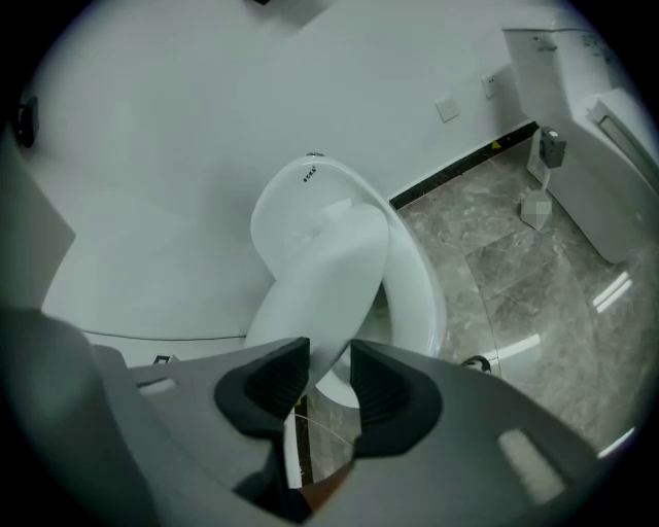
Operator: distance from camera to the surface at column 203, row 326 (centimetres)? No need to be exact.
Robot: 60 centimetres
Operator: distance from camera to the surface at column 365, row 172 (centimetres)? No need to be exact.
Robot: 62 centimetres
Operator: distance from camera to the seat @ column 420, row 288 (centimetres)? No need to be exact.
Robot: 24 centimetres
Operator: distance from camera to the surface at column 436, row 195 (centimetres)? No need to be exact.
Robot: 68 centimetres
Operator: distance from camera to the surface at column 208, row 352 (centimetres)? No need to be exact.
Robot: 57 centimetres
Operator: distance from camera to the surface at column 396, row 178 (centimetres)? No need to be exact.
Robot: 65 centimetres
